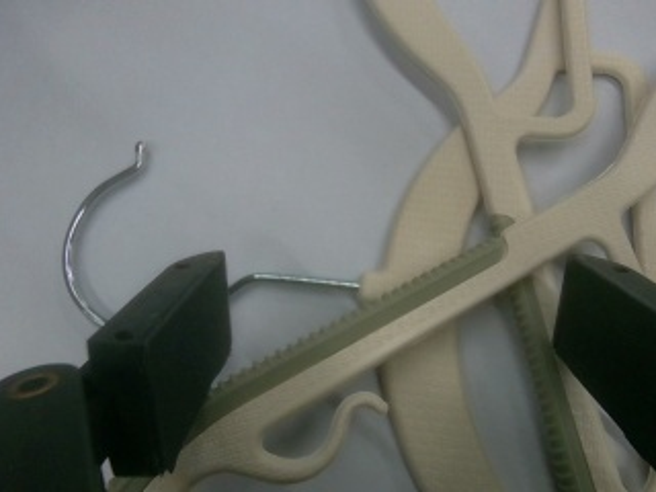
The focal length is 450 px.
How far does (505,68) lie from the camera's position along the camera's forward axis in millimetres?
131

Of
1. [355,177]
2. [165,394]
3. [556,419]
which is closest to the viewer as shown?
[165,394]

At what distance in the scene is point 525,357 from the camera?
10.7 centimetres

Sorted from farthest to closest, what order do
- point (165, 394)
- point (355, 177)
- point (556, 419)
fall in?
point (355, 177), point (556, 419), point (165, 394)

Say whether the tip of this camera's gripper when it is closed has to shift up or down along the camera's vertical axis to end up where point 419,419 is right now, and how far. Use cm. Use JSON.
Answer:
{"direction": "down", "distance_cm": 3.4}

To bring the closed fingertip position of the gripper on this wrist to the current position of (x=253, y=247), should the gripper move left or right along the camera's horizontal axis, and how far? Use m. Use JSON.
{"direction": "left", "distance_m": 0.035}

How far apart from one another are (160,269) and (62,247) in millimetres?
29

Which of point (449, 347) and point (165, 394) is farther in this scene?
point (449, 347)

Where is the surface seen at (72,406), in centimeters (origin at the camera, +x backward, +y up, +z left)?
(-5.5, -2.0, 3.1)

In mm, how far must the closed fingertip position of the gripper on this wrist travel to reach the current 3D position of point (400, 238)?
10

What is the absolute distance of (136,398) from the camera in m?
0.06

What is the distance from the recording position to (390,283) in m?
0.11

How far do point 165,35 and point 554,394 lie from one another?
0.494 feet

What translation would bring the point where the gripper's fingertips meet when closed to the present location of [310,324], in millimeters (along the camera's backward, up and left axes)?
(-2, -13, 19)

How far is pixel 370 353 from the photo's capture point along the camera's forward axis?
0.10 metres

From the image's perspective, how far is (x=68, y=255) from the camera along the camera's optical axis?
0.12 metres

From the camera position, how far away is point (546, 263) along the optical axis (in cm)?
10.9

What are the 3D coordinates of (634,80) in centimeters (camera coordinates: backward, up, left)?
(-12.6, 4.9, -9.0)

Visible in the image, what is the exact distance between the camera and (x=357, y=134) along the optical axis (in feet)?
0.42

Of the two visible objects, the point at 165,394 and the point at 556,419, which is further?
the point at 556,419

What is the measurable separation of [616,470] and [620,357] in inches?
1.70

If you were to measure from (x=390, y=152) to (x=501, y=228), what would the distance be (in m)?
0.04

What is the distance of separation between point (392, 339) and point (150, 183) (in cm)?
8.0

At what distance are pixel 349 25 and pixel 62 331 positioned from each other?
0.12 m

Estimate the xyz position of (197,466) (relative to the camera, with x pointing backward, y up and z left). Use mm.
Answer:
(-86, -42, 25)

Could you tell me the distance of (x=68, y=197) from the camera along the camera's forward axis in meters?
0.13

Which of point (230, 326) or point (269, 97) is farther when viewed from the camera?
point (269, 97)
